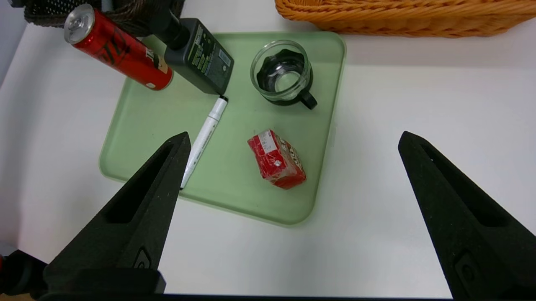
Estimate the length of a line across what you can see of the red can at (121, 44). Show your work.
True size ≈ 5.2 cm
Edge pixels: (107, 64), (129, 34)
Size in pixels = √((129 − 107)² + (64 − 34)²) = 37 px
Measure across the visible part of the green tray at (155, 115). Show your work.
True size ≈ 27.0 cm
Edge pixels: (243, 213), (283, 32)
Size in pixels = √((283 − 243)² + (213 − 32)²) = 185 px
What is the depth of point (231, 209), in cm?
36.6
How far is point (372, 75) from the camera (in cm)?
35.7
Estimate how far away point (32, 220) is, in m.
0.48
